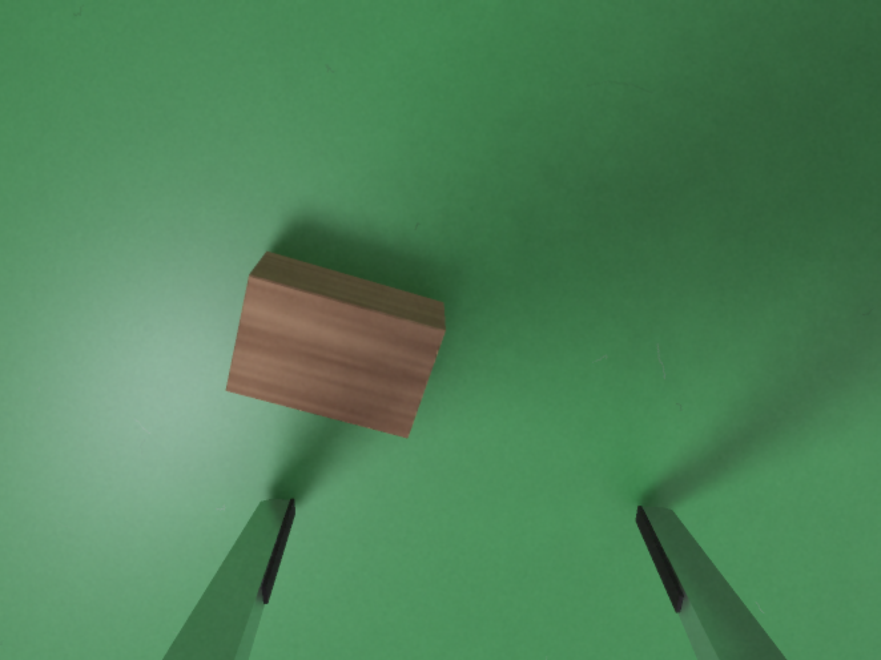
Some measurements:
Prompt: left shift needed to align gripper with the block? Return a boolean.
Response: true

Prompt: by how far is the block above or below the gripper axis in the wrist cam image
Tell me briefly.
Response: Shift 5.0cm up to line up.

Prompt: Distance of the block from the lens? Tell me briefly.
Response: 12.8cm or so.

